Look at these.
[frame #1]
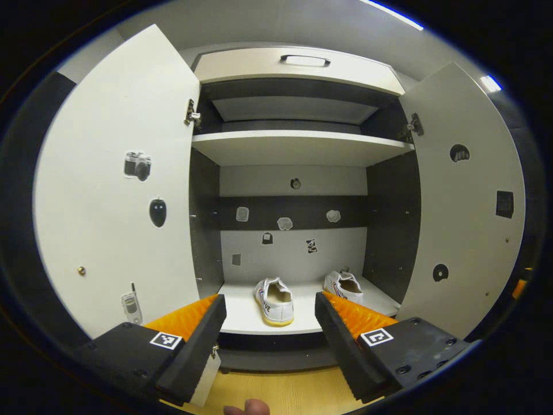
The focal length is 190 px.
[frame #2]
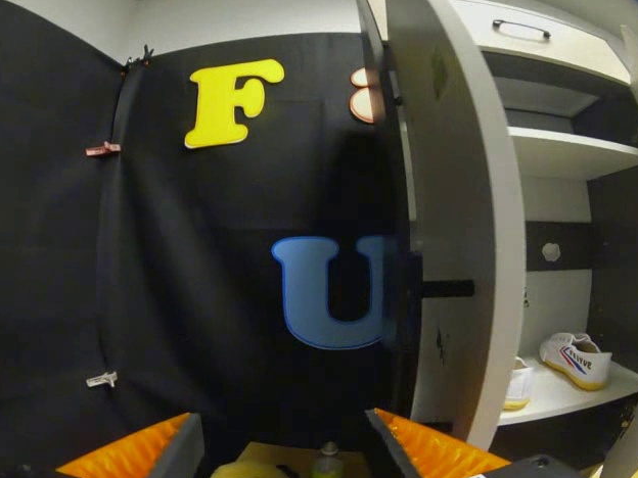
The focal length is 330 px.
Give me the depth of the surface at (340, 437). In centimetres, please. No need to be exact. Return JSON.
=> {"value_cm": 75}
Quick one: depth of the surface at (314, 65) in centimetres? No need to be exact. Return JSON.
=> {"value_cm": 82}
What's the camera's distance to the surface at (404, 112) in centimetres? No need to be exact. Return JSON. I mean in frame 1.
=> {"value_cm": 31}
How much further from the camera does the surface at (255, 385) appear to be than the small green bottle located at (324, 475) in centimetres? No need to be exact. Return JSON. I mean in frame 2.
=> {"value_cm": 29}
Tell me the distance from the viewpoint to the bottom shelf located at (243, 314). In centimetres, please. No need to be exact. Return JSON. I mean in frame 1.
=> {"value_cm": 38}
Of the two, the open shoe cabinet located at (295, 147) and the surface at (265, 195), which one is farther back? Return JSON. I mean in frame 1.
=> {"value": "surface at (265, 195)"}
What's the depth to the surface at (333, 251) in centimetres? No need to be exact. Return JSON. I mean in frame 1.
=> {"value_cm": 59}
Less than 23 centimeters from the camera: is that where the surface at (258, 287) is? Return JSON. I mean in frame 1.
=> {"value": false}
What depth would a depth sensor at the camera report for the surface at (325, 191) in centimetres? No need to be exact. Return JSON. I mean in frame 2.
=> {"value_cm": 79}
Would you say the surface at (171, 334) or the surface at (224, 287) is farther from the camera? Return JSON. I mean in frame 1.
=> {"value": "surface at (224, 287)"}
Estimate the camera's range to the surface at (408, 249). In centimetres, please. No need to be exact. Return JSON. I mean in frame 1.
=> {"value_cm": 35}
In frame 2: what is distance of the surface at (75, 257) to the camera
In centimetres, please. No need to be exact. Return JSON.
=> {"value_cm": 64}
